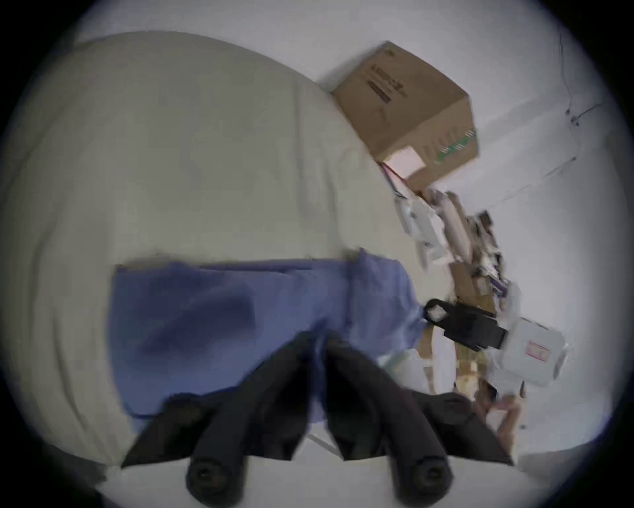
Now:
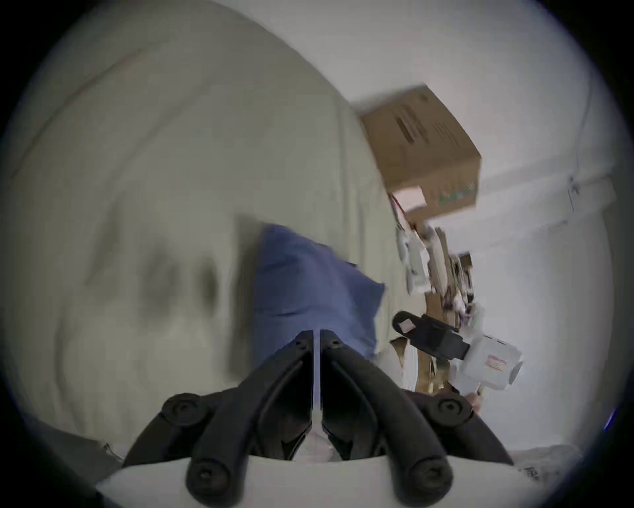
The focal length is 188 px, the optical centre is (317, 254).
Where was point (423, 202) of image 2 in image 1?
[421, 164]
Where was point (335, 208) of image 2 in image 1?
[285, 189]
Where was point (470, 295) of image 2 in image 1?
[497, 254]
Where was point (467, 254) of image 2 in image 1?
[484, 212]
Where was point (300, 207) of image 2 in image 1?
[221, 202]
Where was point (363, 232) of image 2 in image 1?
[338, 210]
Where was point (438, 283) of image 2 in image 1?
[460, 250]
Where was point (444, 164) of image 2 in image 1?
[431, 114]
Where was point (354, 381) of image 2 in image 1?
on the gripper
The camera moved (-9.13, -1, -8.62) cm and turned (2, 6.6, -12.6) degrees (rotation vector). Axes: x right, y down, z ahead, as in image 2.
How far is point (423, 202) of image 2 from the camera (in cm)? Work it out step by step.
Same point in image 1: (421, 164)
Lens distortion: too large to triangulate
Depth by eye ≈ 89.5 cm
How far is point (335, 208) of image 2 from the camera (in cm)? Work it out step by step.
Same point in image 1: (285, 189)
Lens distortion: small
With the camera's turn undone = (285, 189) rotated by (-2, -6.6, 12.6) degrees = (277, 187)
Shift in x = 277 − 335 = -58 px
Pixels from centre = 277 − 317 = -40 px
Depth = (focal length × move right − pixels from centre × move ahead) / shift = (188 × (-9.13) − (-40) × (-8.62)) / (-58) = (-1716.44 − 344.8) / (-58) = -2061.24 / (-58) = 35.5 cm
